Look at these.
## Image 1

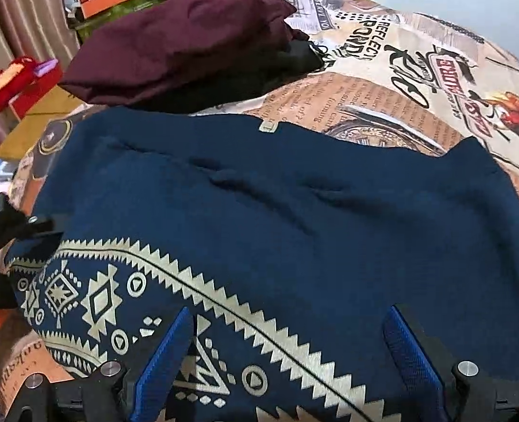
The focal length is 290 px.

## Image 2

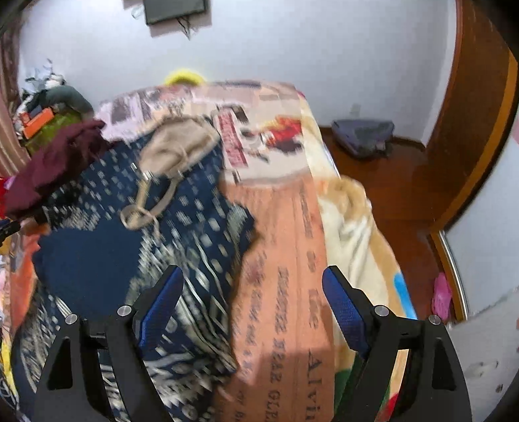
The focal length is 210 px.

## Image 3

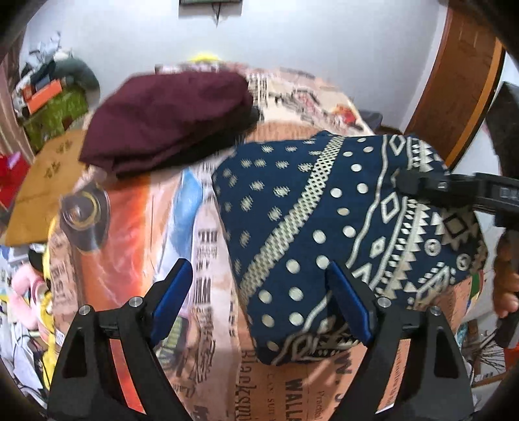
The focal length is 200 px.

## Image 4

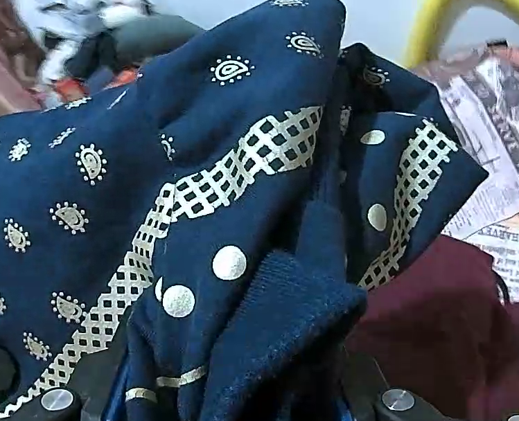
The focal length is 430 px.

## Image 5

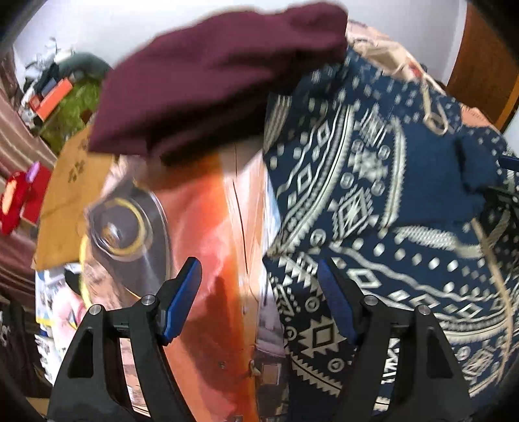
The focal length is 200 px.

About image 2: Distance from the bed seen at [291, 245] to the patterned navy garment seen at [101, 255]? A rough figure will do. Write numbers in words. Twenty-seven centimetres
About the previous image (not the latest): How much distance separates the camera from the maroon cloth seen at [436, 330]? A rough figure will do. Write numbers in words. Twenty-three centimetres
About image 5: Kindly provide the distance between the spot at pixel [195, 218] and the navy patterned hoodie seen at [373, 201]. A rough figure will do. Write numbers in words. Sixteen centimetres
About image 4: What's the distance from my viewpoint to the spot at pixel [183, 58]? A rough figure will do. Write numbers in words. Twelve centimetres
